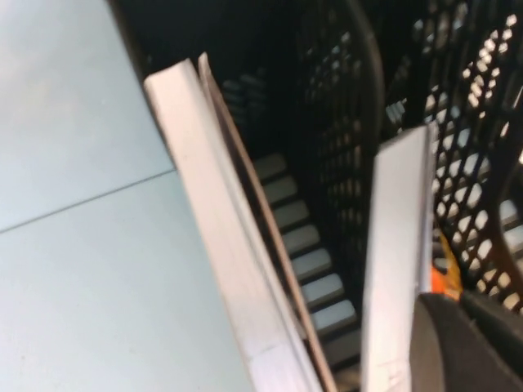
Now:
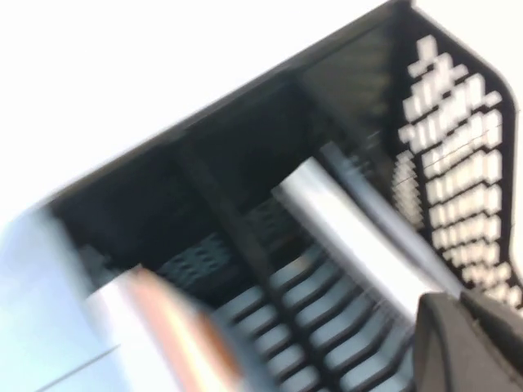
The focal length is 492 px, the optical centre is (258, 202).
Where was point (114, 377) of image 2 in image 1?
[114, 223]
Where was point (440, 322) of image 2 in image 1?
on the gripper
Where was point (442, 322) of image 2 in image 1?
on the gripper
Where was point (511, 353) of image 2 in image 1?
on the gripper
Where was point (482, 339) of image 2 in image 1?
on the gripper
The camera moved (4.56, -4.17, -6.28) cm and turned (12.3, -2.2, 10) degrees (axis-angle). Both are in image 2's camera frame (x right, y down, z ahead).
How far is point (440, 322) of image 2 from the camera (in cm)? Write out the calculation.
Same point in image 1: it moves with the camera, so can't triangulate
Estimated depth ≈ 9.5 cm
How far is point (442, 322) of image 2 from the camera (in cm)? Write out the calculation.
Same point in image 1: it moves with the camera, so can't triangulate
Estimated depth ≈ 9.4 cm
